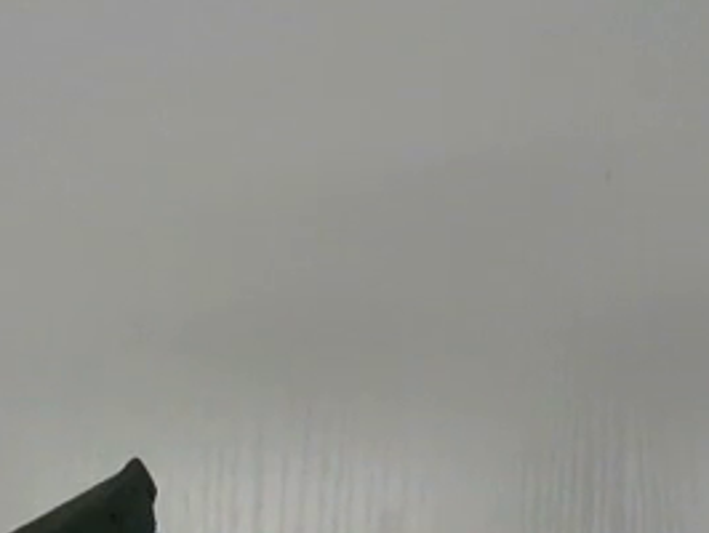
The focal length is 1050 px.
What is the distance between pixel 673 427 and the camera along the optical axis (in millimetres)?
293

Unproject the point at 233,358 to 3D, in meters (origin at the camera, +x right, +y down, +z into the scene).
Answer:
(-0.038, 0.030, 0.342)

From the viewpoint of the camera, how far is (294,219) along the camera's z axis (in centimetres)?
35.2

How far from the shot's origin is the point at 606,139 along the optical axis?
0.328 metres

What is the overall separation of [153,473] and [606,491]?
14.3 centimetres

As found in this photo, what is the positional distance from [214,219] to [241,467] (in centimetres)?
8.5

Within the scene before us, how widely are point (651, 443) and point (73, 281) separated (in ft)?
0.656

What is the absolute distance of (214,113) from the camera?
37.4cm

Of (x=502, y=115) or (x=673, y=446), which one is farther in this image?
(x=502, y=115)

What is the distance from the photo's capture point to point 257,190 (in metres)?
0.359

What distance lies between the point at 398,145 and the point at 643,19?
0.294 ft

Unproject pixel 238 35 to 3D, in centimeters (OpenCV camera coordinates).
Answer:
(-3.9, -8.0, 38.2)

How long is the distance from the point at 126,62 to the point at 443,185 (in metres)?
0.129

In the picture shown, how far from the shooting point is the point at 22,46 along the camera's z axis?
1.339ft

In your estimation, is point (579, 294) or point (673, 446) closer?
point (673, 446)

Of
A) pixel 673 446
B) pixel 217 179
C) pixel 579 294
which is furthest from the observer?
pixel 217 179

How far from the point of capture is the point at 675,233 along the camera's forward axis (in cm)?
31.1

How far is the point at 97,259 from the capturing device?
36.9 cm

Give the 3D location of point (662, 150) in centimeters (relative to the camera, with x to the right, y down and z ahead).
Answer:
(9.6, -3.6, 32.2)

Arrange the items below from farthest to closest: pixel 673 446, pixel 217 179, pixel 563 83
pixel 217 179 → pixel 563 83 → pixel 673 446

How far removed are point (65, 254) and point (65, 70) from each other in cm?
7.1

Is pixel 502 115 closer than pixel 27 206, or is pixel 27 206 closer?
pixel 502 115

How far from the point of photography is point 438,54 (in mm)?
356
